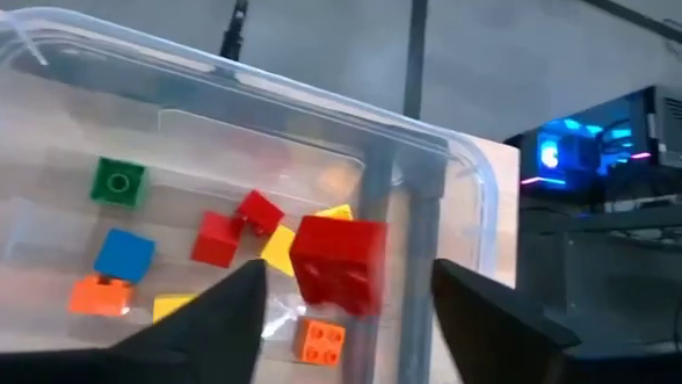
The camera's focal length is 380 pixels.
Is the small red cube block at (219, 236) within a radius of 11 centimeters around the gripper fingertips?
no
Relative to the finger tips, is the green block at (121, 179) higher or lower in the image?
In the image, the green block at (121, 179) appears higher than the finger tips.
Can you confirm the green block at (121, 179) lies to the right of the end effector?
no
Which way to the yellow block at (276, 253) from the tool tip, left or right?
Confirmed: left.
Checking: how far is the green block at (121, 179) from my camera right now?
27.3 centimeters.
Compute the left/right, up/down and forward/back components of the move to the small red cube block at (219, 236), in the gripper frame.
Shift 8.7 centimeters to the left, 6.5 centimeters down and 16.9 centimeters forward.
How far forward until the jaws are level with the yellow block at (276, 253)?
The yellow block at (276, 253): 16.6 centimeters.
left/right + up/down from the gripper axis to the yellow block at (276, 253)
In the tool frame, pointing the fingers straight at the yellow block at (276, 253) calls for a shift of 4.3 centimeters to the left and 7.8 centimeters down.
